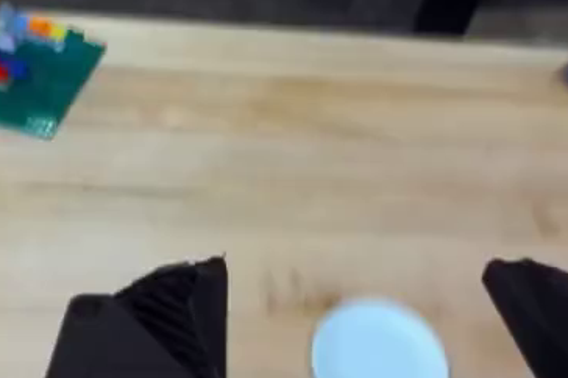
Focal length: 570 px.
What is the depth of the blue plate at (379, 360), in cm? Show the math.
Actual size ≈ 11.5 cm
Opposite edges: (311, 363), (447, 363)
Size in the image = 447 − 311 = 136 px
Depth = focal length × actual size ÷ size in the image = 570 × 11.5 ÷ 136 = 48.2 cm
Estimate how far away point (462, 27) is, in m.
1.663
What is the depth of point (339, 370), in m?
0.473
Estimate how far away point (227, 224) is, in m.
0.555
